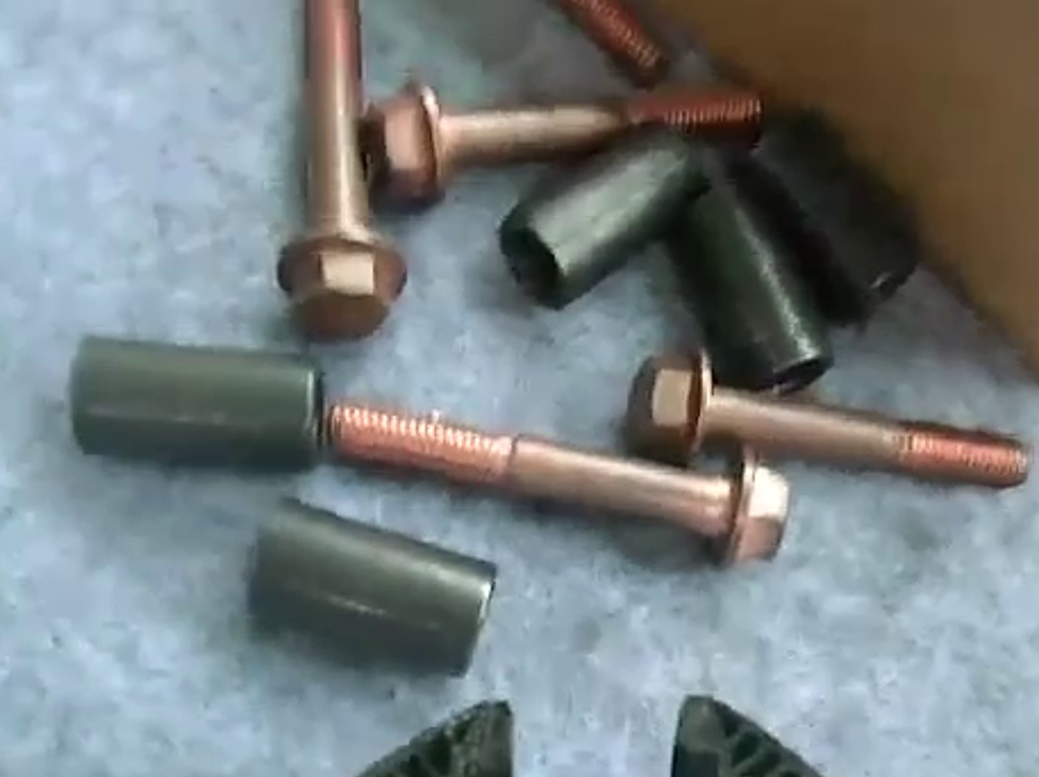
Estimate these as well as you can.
| width across the loose sleeve | 0.02m |
| the loose sleeve end-to-end length | 0.03m |
